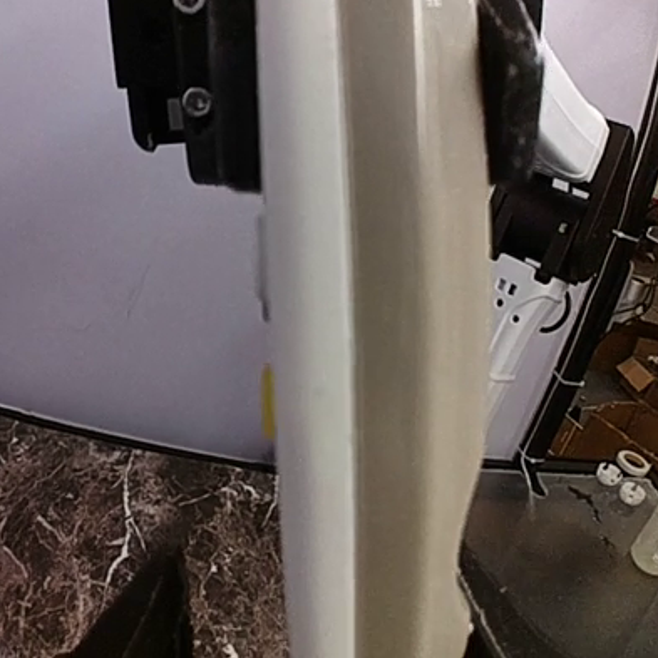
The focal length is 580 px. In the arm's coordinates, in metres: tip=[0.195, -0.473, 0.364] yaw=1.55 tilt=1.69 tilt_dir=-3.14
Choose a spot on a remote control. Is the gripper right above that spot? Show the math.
Remote control: pixel (360, 292)
Going straight down, the gripper lands at: (311, 564)
Offset right in the image ≈ -0.010 m (measured in the arm's xy plane; from this camera angle, the point appears right of the landing spot)
Offset up in the image ≈ -0.024 m (measured in the arm's xy plane; from this camera angle, the point appears above the landing spot)
Image right, in the arm's axes = (cos(yaw), sin(yaw)) = (cos(1.55), sin(1.55)) = (0.021, 1.000)
Image up, in the arm's axes = (-sin(yaw), cos(yaw)) = (-1.000, 0.021)
Move = offset right · image right + offset up · image up = -0.010 · (0.021, 1.000) + (-0.024) · (-1.000, 0.021) = (0.024, -0.011) m
Target = tip + move = (0.195, -0.473) + (0.024, -0.011) = (0.219, -0.484) m
Length of the move = √(0.024² + (-0.011)²) = 0.026 m
Lined up (within 0.02 m)? 0.026 ≥ 0.02, so no
